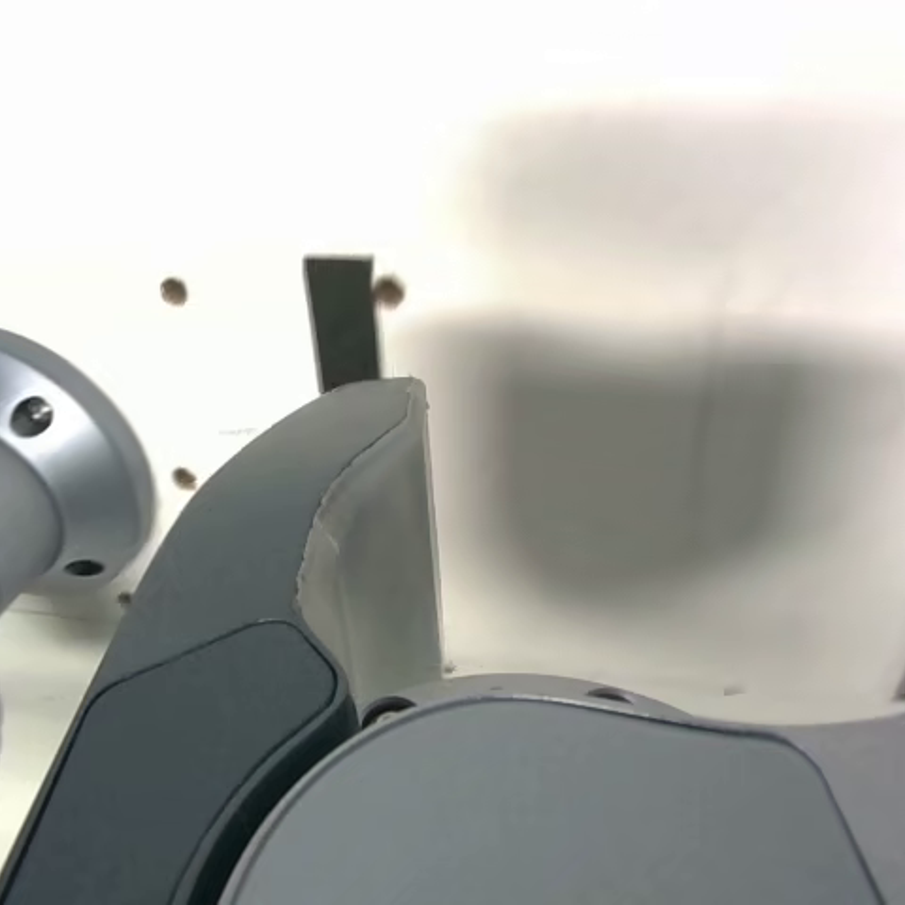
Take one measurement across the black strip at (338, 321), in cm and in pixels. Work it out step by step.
Actual size ≈ 1.9 cm
Edges: (311, 324), (375, 319)
Size in pixels = √((375 - 311)² + (324 - 319)²) = 64 px
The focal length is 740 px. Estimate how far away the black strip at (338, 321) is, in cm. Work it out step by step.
Distance = focal length × actual size / size in pixels = 740 × 1.9 / 64 = 22.0 cm
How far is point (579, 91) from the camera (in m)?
0.169
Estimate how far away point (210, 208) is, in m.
0.200
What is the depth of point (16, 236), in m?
0.215
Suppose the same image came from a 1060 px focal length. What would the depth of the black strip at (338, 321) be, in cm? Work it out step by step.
Distance = focal length × actual size / size in pixels = 1060 × 1.9 / 64 = 31.5 cm
